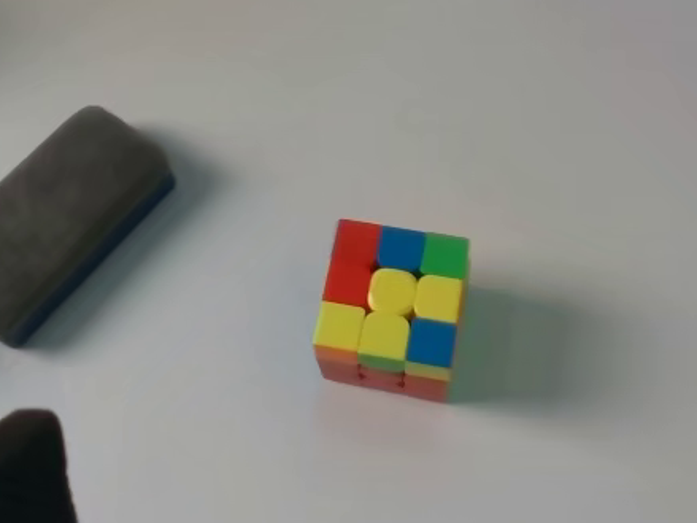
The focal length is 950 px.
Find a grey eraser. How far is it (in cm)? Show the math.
Pixel: (43, 223)
Endpoints: (1, 180), (94, 269)
Size in the image = sqrt((94 - 1)**2 + (269 - 180)**2) = 129 px
Physical size ~ 5.8 cm
Distance from the camera = focal length * physical size / size in the image = 950 * 5.8 / 129 = 42.7 cm
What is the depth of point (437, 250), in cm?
37.8
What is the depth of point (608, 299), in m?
0.442
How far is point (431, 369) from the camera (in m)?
0.367
